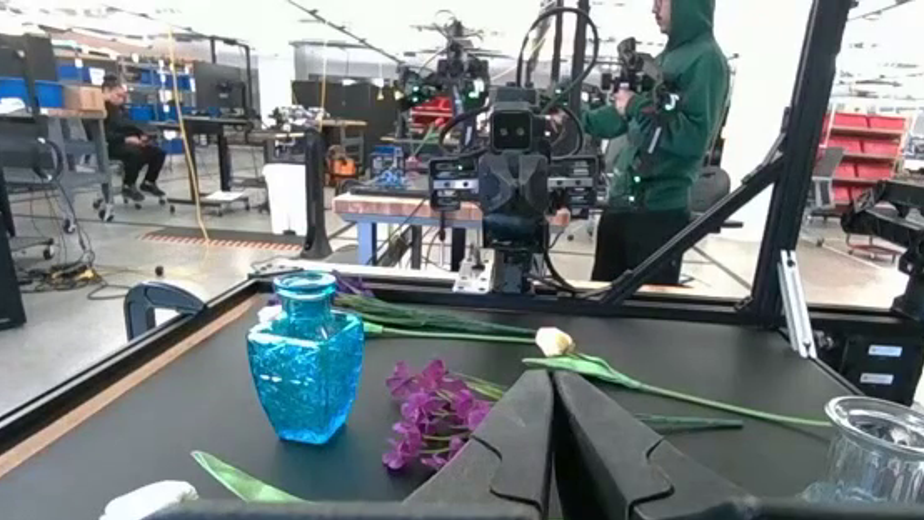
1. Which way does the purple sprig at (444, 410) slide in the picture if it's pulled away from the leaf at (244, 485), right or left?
right
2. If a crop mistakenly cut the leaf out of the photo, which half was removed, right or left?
left
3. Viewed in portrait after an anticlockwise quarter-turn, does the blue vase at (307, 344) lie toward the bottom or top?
bottom
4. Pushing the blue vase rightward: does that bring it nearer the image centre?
yes
